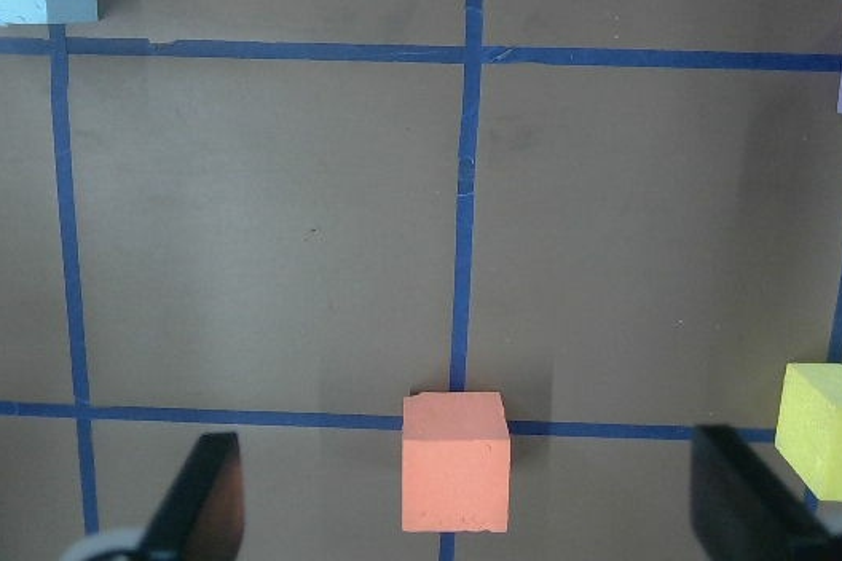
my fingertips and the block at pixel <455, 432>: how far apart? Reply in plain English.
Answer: 27.2 cm in a straight line.
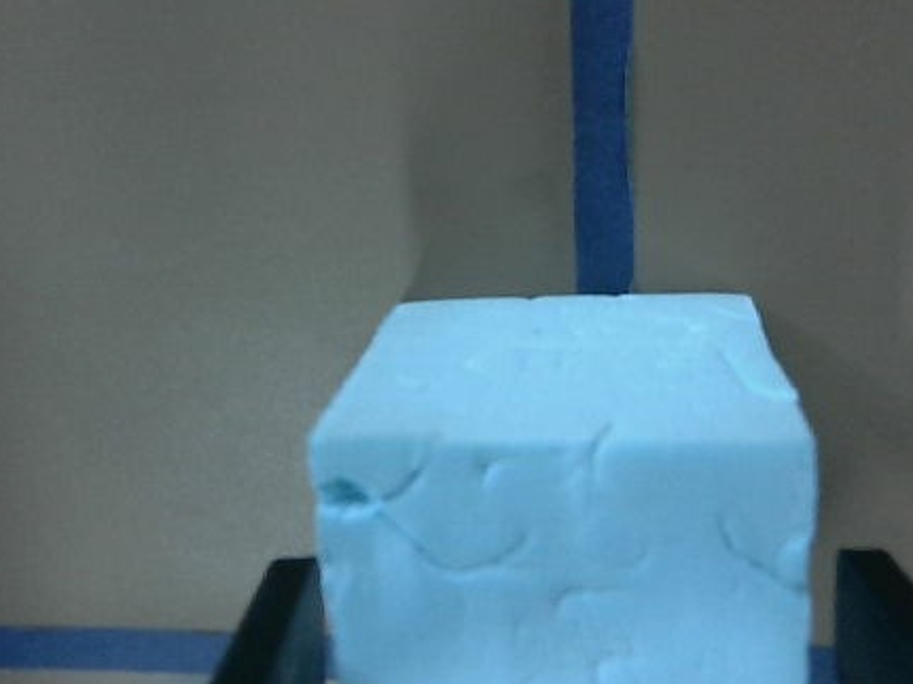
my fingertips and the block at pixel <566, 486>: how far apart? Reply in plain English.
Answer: 5.7 cm in a straight line.
